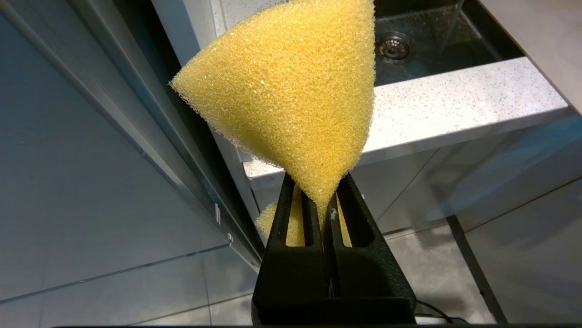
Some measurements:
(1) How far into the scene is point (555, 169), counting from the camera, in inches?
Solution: About 23.1 in.
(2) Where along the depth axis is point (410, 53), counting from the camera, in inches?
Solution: The camera is 29.9 in from point (410, 53).
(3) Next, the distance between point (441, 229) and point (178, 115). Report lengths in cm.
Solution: I'd say 103.7 cm.
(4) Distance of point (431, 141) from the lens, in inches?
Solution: Estimated at 15.9 in.
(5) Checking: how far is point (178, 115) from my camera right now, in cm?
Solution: About 23.8 cm.
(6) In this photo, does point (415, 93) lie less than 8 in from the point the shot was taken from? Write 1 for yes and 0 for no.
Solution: 0
